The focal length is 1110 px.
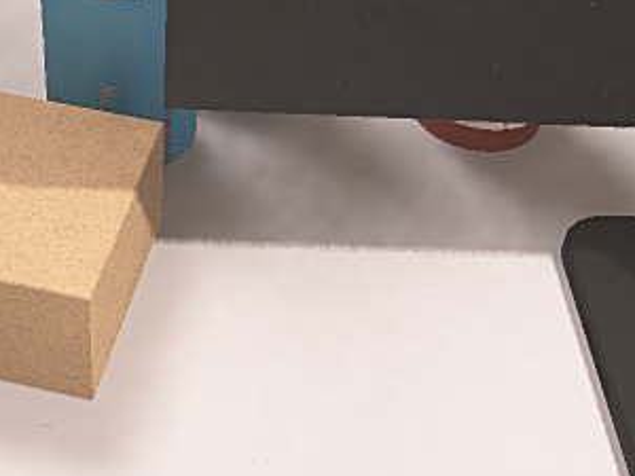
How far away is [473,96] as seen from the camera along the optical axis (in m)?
0.362

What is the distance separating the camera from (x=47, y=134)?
0.453 metres

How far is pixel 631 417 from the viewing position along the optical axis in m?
0.451

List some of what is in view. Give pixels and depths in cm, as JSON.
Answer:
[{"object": "box", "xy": [11, 240], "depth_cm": 40.9}, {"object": "can", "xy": [109, 15], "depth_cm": 45.7}]

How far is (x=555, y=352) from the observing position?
483 mm

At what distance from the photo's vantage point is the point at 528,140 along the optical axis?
0.579m

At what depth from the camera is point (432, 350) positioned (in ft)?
1.561

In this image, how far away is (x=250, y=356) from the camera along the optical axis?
0.462 meters

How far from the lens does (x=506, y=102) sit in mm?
365
